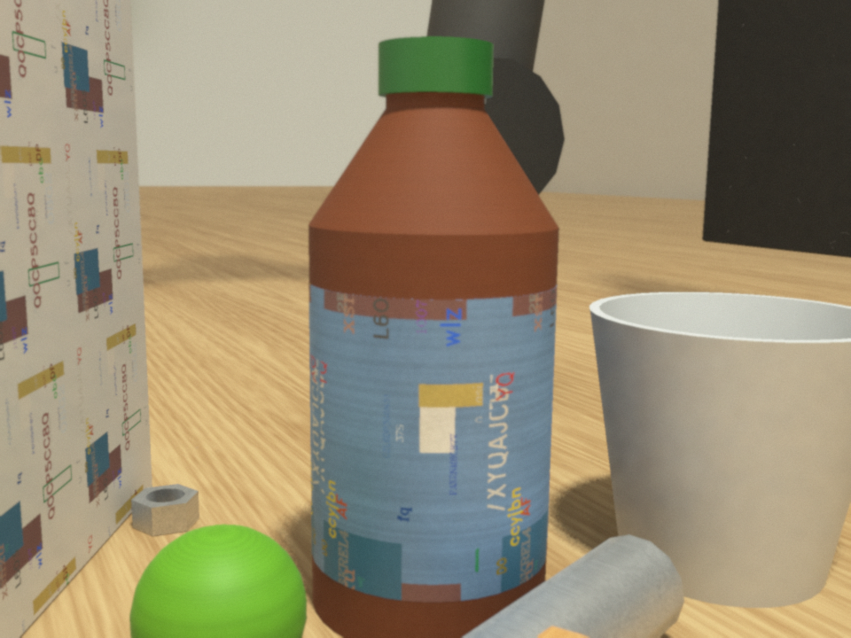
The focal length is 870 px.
depth from camera for the nut at pixel (165,509)
Give it in mm. 290
Could you figure out which of the spot at pixel (137,451) and the bottle at pixel (430,361) is farther away? spot at pixel (137,451)
Between the cup at pixel (729,437) and the spot at pixel (706,473), how far is it, in mm? 13
Let me know the depth of the cup at pixel (729,437). Give it in mm. 232
how far is the bottle at pixel (430,361) from the nut at pixel (165,509) in real life
Give it in mm. 131
Say the depth of the spot at pixel (488,291). Give it in mm. 207
distance from the spot at pixel (388,332) to the spot at pixel (137,451), in mm? 148
is the spot at pixel (94,237) closer than 200 mm to the camera
Return a boolean. False
